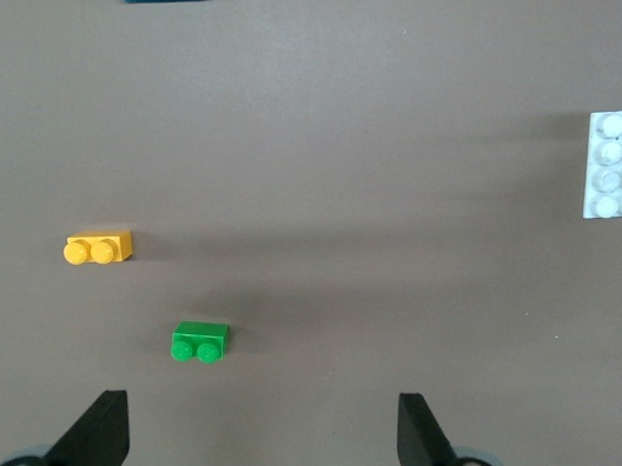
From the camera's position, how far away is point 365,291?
23.14 inches

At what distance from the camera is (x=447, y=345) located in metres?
0.608

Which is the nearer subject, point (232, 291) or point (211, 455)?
point (232, 291)

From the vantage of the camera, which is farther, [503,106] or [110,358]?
[110,358]

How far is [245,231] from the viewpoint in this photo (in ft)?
1.854

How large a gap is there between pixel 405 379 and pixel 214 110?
1.397ft

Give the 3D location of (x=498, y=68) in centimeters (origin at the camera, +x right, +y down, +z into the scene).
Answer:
(21.8, -19.1, 53.5)

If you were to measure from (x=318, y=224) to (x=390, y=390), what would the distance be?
0.249 meters

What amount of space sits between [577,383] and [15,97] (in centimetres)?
80.3

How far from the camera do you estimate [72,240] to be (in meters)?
0.518

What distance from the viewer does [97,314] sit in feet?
1.907

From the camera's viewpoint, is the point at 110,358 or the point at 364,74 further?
the point at 110,358

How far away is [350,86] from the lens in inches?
20.96

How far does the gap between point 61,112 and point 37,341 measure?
30.0 centimetres

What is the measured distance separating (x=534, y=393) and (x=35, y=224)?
68.9 centimetres

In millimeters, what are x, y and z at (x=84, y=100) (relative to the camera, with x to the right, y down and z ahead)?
(-266, -156, 522)

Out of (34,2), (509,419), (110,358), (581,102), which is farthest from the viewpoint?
(509,419)

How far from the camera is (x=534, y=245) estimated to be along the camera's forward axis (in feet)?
1.913

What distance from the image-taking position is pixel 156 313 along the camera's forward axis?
1.917 ft

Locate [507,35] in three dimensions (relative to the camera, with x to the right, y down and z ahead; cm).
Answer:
(22.5, -22.7, 52.7)

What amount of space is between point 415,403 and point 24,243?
1.869 feet

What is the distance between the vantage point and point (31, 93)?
0.518m

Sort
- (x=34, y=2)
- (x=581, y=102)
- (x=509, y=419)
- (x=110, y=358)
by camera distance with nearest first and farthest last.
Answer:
(x=34, y=2)
(x=581, y=102)
(x=110, y=358)
(x=509, y=419)
